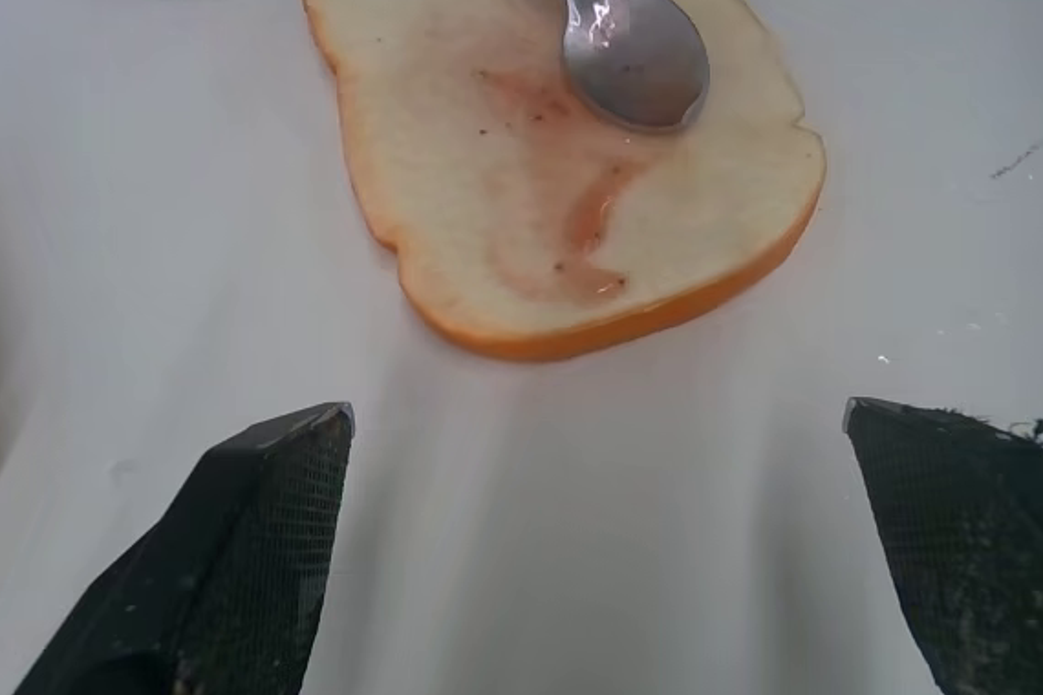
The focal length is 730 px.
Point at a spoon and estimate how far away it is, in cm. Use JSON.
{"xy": [634, 46], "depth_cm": 16.3}
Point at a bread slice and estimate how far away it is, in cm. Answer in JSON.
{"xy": [555, 233], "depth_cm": 15.1}
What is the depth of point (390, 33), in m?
0.18
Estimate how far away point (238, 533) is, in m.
0.07
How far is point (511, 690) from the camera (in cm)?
12.6
